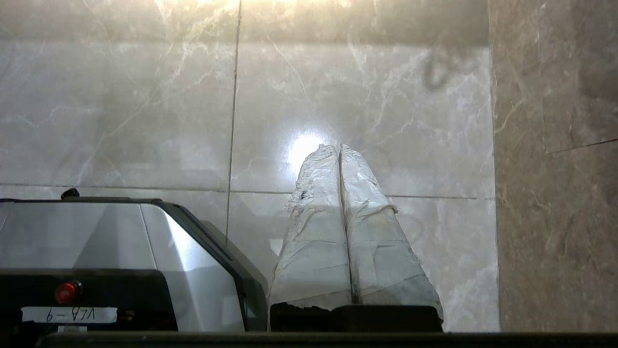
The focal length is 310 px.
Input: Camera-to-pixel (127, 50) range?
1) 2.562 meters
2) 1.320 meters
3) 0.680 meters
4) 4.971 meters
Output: 3)
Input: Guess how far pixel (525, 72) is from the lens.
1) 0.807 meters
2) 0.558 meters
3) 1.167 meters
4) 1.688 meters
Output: 2)
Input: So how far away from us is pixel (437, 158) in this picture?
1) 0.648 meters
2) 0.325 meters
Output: 1)
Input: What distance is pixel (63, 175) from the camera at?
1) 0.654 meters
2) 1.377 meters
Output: 1)
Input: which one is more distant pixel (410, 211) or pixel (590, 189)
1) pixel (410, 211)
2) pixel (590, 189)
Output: 1)
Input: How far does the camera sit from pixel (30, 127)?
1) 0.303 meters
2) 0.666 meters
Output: 2)
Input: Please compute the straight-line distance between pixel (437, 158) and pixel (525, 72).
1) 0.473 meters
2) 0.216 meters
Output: 2)
